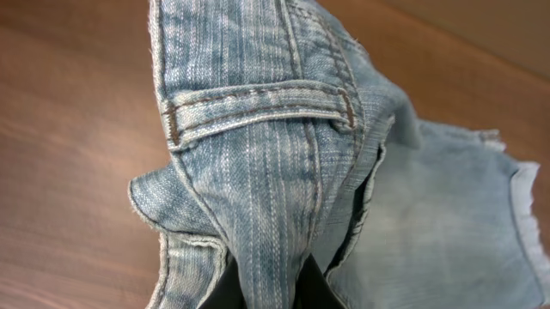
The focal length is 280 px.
The real-world distance between the point at (117, 63) and the point at (27, 219) is approximately 0.183m.
The point at (533, 97) lies at roughly 0.439m from the camera.
Of the two, the point at (27, 219) and the point at (117, 63), the one nearest the camera is the point at (27, 219).
